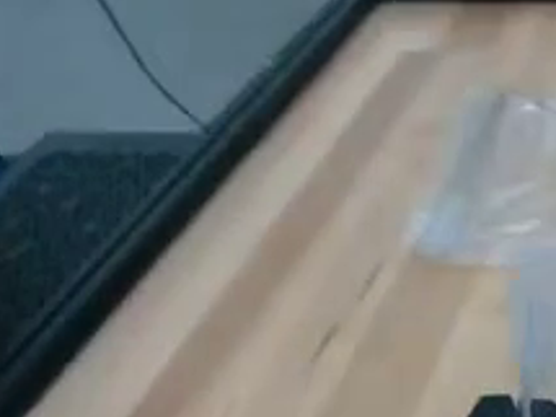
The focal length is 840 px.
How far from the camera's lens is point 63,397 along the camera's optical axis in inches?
16.57

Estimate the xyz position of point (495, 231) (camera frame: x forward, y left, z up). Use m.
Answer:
(0.425, -0.113, -0.012)

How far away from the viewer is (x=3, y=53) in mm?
2876

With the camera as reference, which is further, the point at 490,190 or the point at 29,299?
the point at 29,299

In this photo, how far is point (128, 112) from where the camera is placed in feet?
7.631

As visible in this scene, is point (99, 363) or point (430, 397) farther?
point (99, 363)

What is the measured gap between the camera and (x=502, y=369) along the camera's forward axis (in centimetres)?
35.2

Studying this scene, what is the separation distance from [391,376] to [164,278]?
6.25 inches

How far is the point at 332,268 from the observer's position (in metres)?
0.440

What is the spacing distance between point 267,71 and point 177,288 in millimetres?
204

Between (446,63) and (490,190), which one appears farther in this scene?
(446,63)

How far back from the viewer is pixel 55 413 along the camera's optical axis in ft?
1.358

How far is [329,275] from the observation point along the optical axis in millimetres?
437

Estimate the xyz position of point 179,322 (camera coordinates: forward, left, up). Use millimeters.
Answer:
(441, 48, -59)

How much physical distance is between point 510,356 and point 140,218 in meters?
0.237

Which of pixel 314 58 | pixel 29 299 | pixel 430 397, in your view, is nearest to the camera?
pixel 430 397

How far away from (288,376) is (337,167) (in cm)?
16.8

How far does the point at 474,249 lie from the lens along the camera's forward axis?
419 millimetres

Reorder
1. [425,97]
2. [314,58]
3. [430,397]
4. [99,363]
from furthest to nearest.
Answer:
1. [314,58]
2. [425,97]
3. [99,363]
4. [430,397]

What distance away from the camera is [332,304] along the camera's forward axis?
0.417m

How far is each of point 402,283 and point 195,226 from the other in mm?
144

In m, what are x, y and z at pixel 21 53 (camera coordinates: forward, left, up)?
(2.836, 0.762, 0.465)

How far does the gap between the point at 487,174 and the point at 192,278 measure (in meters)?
0.172
